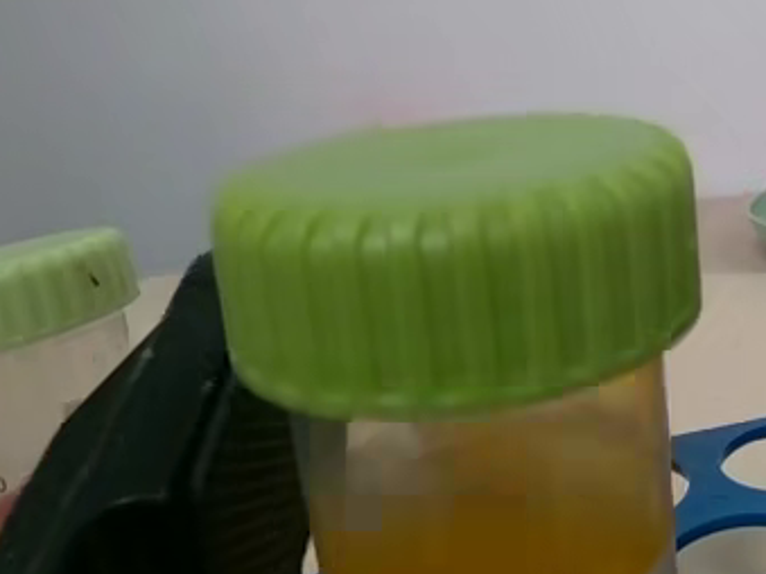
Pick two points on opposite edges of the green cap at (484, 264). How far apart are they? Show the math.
Real size ≈ 3.4 cm
Endpoints: (221, 295), (695, 240)
Apparent size = √((695 − 221)² + (295 − 240)²) = 477 px
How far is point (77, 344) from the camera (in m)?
0.131
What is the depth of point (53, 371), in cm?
12.8
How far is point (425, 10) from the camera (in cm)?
78.5
